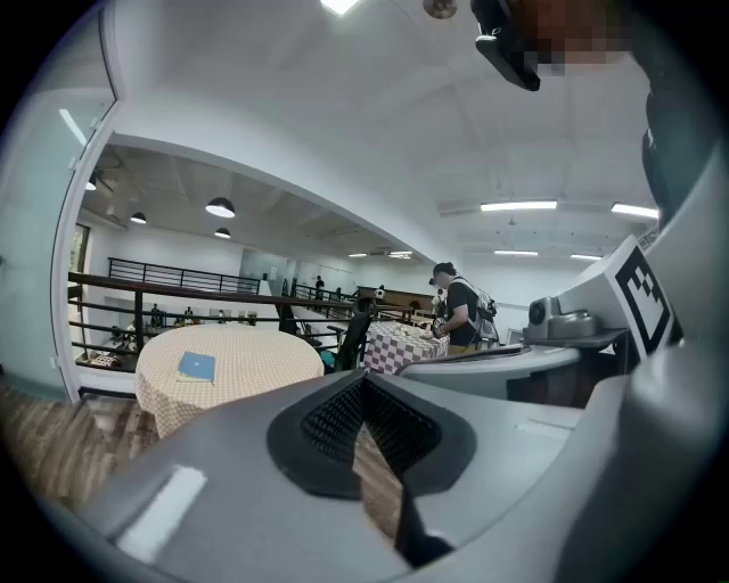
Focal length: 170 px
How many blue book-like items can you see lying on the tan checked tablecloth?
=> Just one
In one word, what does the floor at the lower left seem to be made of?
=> Wood
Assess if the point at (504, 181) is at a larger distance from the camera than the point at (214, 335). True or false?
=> True.
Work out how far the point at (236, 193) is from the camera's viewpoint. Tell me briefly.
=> The point at (236, 193) sits 4.51 m from the camera.
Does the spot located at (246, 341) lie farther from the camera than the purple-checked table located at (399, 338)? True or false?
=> False.
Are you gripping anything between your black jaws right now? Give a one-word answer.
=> No
